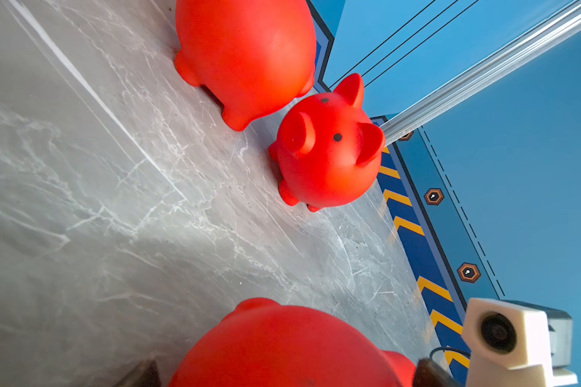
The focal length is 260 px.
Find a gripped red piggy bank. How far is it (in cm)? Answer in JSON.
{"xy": [248, 44], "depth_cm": 18.3}
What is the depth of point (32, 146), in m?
0.115
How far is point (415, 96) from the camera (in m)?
0.695
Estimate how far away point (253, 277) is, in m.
0.195
